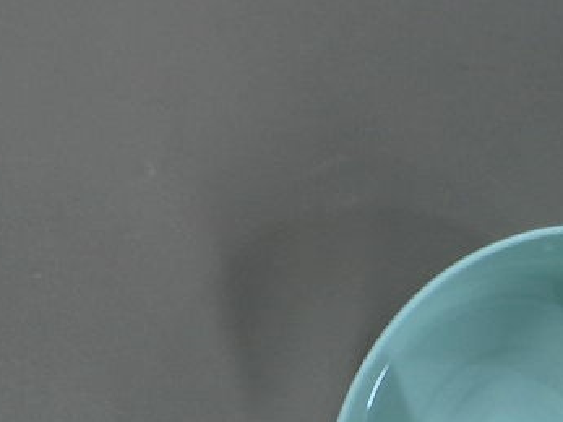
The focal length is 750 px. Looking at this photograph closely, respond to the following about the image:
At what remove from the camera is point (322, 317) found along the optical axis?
0.685ft

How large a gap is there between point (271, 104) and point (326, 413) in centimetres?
8.5

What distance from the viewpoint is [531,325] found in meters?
0.202

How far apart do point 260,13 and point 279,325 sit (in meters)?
0.087

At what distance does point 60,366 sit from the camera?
20.1 cm

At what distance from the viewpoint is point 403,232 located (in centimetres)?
21.2

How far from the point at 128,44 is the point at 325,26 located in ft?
0.182

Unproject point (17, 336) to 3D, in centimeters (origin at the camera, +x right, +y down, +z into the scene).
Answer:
(-6.9, 3.3, 20.0)

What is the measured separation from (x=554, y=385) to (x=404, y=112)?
0.083m

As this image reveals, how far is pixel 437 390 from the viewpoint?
20.1cm

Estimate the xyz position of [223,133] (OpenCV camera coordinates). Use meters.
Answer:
(-0.016, -0.021, 0.208)

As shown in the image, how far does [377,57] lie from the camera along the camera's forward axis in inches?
8.39

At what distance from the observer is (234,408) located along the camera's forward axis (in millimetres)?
206

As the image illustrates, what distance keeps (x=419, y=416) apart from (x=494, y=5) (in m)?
0.118

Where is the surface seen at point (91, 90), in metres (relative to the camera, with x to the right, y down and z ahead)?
(-0.052, -0.033, 0.205)

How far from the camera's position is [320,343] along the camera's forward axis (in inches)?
8.21

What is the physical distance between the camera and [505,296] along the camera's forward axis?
20.1 centimetres
